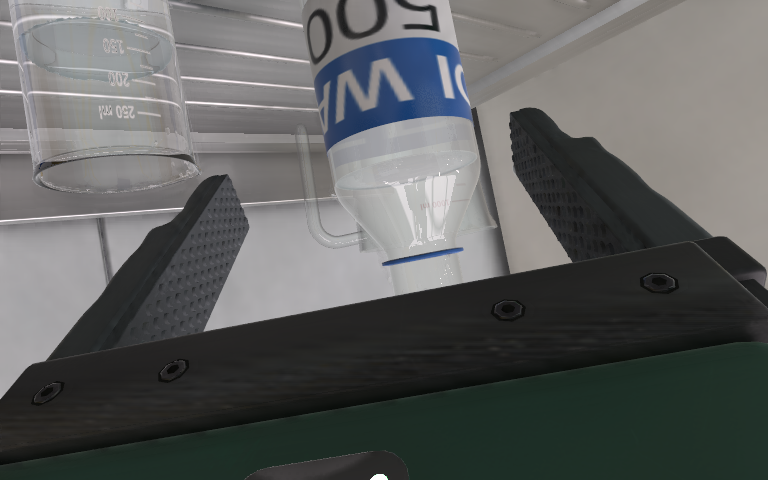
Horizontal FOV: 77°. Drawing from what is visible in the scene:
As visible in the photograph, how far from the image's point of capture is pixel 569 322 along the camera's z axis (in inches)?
2.53

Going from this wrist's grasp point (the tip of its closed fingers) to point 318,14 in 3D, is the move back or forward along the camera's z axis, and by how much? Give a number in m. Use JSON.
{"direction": "forward", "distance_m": 0.034}

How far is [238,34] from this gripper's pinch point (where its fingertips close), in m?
0.19

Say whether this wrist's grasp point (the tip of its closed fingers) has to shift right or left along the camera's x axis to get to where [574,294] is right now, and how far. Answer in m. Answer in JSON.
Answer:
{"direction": "right", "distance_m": 0.031}

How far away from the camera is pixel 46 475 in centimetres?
6.0

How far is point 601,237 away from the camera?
0.345ft

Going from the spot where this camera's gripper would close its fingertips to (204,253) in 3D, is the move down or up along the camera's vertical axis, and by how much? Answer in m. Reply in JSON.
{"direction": "down", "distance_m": 0.030}

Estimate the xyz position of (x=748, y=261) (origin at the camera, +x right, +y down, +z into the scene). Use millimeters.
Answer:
(60, 4, 80)

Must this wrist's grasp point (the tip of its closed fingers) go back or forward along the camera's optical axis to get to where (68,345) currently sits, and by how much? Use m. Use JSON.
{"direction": "back", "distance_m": 0.079}

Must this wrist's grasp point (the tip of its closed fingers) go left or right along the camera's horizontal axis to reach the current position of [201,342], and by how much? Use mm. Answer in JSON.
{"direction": "left", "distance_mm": 25}

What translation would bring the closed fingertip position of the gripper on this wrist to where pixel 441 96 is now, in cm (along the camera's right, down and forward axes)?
(2.9, -3.6, 2.5)

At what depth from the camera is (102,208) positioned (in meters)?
0.46

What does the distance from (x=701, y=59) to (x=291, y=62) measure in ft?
1.53

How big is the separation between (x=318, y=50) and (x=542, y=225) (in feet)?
1.89

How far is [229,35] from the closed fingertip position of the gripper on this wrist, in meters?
0.19

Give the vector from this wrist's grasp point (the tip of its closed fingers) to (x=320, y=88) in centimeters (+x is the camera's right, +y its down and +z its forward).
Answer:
(-2.5, -4.4, 4.0)

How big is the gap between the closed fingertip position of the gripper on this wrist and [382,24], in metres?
0.07

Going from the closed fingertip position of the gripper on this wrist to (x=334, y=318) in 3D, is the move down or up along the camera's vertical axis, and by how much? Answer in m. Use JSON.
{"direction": "down", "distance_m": 0.038}

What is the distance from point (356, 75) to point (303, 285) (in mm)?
406

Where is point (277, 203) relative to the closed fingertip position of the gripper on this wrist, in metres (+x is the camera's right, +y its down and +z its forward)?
(-0.120, -0.017, 0.386)
